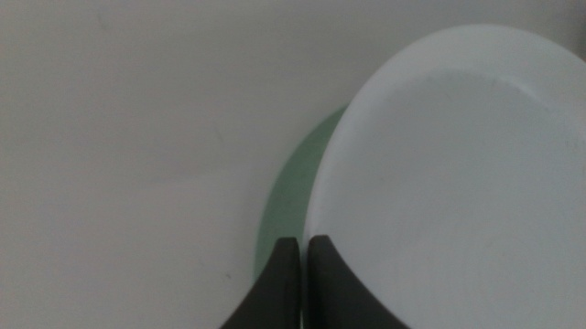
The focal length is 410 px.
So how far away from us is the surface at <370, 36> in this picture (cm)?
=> approximately 24.2 cm
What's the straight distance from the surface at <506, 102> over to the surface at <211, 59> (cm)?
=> approximately 13.9 cm
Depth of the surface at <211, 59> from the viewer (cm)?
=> approximately 21.3 cm
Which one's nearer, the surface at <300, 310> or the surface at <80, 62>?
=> the surface at <300, 310>
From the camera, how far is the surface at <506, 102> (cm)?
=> approximately 17.0 cm
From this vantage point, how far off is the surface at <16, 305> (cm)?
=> approximately 16.2 cm
